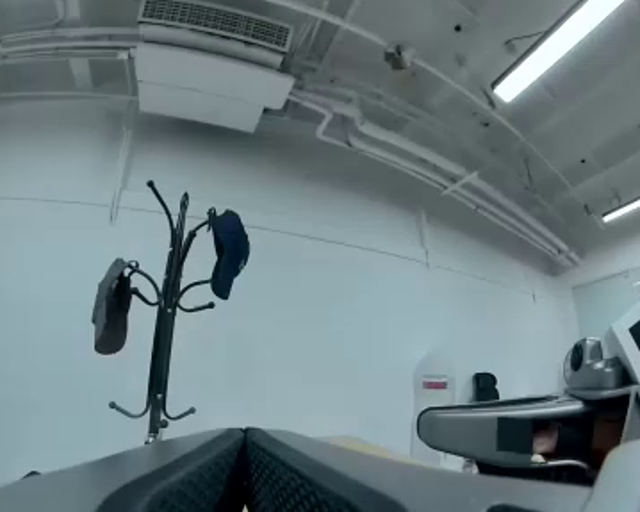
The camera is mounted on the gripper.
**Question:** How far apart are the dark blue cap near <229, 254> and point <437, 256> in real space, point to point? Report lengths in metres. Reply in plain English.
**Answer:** The Euclidean distance from the dark blue cap near <229, 254> to point <437, 256> measures 2.63 m.

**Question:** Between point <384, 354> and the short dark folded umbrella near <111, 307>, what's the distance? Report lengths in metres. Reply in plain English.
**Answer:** Measured point to point, point <384, 354> and the short dark folded umbrella near <111, 307> are 2.00 m apart.

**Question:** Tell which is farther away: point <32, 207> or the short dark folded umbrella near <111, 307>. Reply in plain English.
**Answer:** Checking point <32, 207> against the short dark folded umbrella near <111, 307>, the farther from the camera turns out to be point <32, 207>.

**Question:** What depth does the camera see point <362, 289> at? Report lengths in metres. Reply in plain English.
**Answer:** From the viewpoint of this photo, point <362, 289> is 2.27 m away.

